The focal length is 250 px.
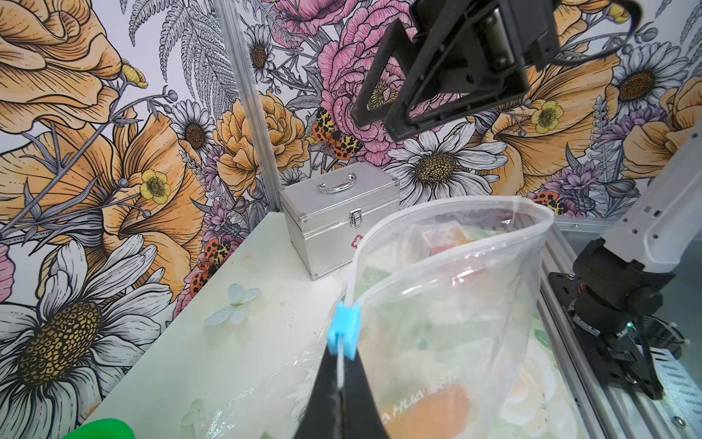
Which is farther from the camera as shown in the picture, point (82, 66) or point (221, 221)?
point (221, 221)

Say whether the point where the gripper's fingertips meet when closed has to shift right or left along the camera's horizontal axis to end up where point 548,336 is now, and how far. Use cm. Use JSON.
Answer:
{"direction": "right", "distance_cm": 34.9}

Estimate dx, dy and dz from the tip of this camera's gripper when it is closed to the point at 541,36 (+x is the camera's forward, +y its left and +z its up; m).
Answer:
(0.048, -0.116, 0.146)

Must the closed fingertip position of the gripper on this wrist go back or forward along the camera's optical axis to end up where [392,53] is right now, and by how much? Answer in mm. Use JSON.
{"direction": "forward", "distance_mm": 112}

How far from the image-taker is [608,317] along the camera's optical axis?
37.7 cm

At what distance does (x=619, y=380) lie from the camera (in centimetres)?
34.9

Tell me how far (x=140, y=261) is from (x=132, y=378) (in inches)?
7.52

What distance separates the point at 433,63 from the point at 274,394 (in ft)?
1.508

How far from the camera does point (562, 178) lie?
2.026ft

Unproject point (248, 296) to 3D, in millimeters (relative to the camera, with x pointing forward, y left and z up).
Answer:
(560, 215, -178)

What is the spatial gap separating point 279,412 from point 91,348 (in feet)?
1.042

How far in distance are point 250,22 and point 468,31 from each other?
66.3cm

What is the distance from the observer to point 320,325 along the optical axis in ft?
1.579

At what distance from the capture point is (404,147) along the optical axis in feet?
2.231

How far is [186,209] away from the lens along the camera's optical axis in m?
0.548

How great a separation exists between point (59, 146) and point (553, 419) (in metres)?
0.766

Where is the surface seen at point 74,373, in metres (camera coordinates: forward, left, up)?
(0.376, 0.411, -0.231)

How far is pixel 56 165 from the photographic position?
0.345m

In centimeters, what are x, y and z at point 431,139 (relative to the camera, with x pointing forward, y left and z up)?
(64.9, -23.1, 18.0)

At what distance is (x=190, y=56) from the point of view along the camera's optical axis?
53.8 centimetres

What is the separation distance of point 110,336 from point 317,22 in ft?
2.359

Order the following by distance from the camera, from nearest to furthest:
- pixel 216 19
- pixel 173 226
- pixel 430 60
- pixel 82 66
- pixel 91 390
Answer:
pixel 430 60 → pixel 82 66 → pixel 91 390 → pixel 173 226 → pixel 216 19

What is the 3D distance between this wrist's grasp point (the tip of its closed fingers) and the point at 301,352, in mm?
401

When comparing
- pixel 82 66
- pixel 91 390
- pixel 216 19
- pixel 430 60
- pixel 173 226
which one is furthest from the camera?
pixel 216 19

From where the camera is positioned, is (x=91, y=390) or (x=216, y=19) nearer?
(x=91, y=390)

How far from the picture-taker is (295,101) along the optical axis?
2.272 ft

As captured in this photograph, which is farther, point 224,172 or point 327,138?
point 327,138
